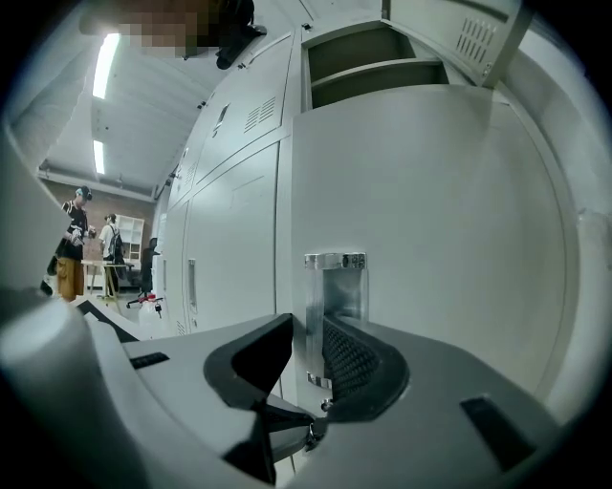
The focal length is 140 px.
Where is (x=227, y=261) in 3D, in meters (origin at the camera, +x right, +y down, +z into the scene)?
(-0.106, 0.023, 0.179)

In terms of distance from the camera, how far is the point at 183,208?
0.31 meters

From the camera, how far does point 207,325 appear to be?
0.20m

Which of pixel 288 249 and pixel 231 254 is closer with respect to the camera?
pixel 288 249

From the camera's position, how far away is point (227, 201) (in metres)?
0.20

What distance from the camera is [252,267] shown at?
154 millimetres

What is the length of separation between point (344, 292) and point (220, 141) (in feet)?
1.22

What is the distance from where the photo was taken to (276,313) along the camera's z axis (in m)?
0.13

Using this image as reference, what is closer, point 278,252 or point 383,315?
point 383,315

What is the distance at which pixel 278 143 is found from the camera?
0.16m

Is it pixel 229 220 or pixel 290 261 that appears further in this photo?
pixel 229 220

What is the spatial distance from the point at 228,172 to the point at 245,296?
7.69 inches

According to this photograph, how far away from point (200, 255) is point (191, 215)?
11.3 centimetres

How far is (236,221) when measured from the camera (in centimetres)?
17.7

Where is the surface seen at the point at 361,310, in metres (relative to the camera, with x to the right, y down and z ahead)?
(0.041, 0.050, 0.099)

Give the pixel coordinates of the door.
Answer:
[449, 221]

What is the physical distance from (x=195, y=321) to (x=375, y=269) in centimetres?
32.9

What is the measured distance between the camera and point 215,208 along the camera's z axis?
0.691 feet
